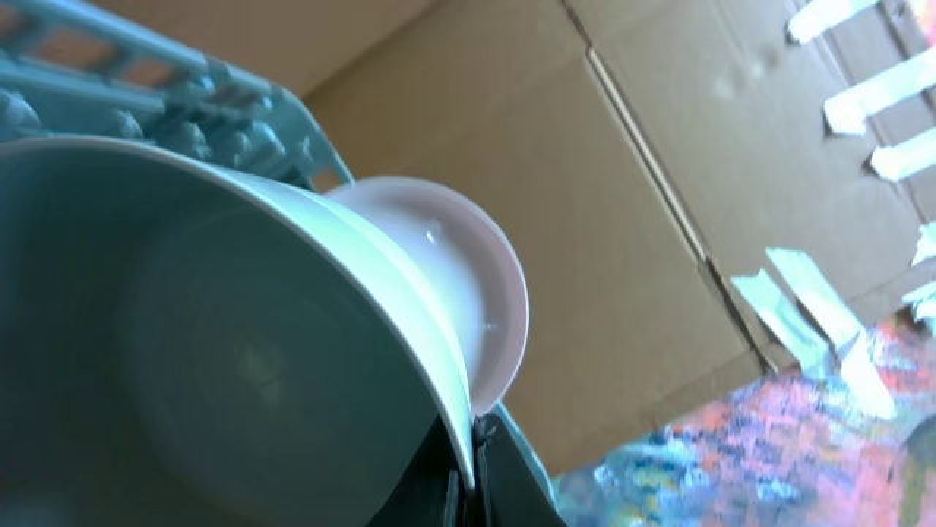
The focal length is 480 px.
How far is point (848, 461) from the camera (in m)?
0.783
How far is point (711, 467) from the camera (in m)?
0.806
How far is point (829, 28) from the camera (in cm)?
70.5
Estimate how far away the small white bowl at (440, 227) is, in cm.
33.3
